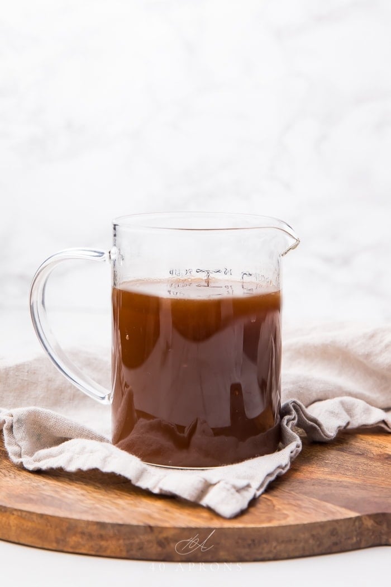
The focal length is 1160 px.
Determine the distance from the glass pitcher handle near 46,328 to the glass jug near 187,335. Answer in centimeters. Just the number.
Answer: 9.4
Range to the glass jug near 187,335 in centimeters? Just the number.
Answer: 58.8
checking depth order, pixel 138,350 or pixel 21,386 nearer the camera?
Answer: pixel 138,350
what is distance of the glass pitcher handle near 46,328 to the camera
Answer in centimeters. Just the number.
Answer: 64.0
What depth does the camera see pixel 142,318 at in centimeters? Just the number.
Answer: 59.7
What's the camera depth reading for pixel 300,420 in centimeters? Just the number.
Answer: 65.6
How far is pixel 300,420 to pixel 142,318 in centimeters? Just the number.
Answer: 12.0
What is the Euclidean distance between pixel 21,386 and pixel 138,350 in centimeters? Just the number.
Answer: 13.2
